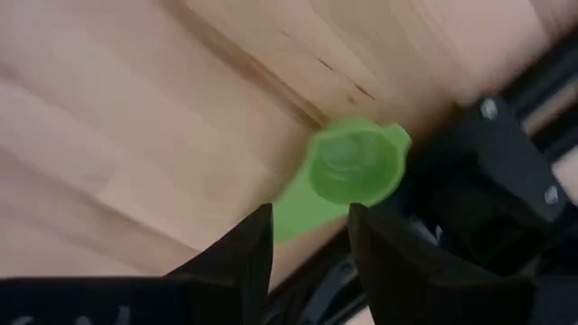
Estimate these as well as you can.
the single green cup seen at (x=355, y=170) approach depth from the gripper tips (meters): 0.09
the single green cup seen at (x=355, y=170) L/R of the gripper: right
